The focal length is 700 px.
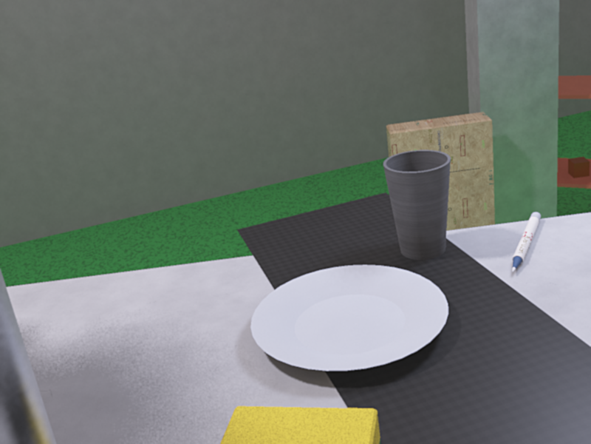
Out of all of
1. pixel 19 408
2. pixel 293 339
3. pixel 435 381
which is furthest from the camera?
pixel 293 339

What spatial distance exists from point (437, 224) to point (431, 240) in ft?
0.06

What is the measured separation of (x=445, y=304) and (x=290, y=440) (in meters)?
0.23

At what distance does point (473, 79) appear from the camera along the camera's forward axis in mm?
2147

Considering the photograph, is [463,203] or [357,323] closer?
[357,323]

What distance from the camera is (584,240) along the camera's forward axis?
2.512 ft

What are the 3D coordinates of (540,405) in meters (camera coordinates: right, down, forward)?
(0.186, 0.139, 0.534)

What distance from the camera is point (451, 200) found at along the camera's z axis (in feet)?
6.64

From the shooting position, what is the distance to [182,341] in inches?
27.13

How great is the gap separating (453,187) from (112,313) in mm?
1420

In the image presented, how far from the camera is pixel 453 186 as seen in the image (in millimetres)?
2008

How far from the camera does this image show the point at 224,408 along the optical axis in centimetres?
58.5

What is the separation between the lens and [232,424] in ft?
1.68

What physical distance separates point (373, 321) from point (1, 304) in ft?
1.59

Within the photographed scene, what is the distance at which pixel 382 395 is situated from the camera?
0.57 m

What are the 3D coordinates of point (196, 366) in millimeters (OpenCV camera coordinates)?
(-91, 133, 646)

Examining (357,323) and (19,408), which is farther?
(357,323)

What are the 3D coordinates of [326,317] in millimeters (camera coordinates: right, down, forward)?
(30, 92, 685)

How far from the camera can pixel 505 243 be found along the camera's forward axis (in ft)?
2.57

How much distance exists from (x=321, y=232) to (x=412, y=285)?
0.660 ft

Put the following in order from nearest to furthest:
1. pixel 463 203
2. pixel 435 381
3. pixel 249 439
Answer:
pixel 249 439 < pixel 435 381 < pixel 463 203

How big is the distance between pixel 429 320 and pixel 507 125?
161.6 cm
